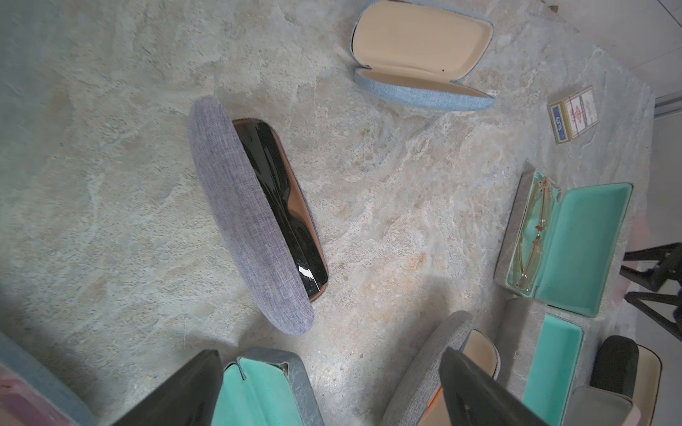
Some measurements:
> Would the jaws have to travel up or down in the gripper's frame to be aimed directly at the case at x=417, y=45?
up
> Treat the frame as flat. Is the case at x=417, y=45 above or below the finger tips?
above
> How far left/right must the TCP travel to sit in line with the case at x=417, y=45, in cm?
9 centimeters right
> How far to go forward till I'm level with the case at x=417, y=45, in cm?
25 centimeters
